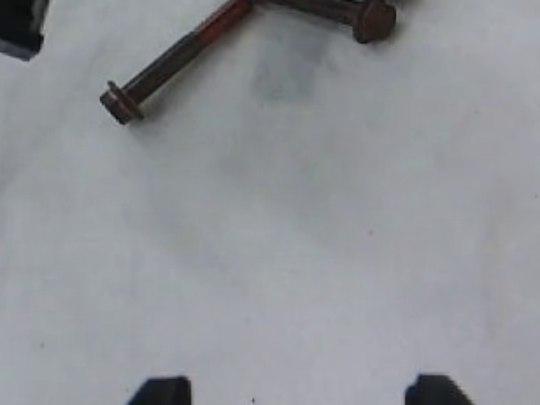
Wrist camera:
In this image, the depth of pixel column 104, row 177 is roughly 35.3 cm.
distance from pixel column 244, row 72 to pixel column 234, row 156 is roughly 3.6 cm
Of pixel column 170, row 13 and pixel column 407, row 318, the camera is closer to pixel column 407, row 318.
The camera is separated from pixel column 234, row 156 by 33.6 cm.
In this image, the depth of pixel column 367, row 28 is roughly 32.2 cm.
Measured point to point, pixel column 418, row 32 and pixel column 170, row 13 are 10.8 cm apart.
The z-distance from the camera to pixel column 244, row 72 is 34.5 cm.
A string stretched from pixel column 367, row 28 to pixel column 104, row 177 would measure 12.2 cm.
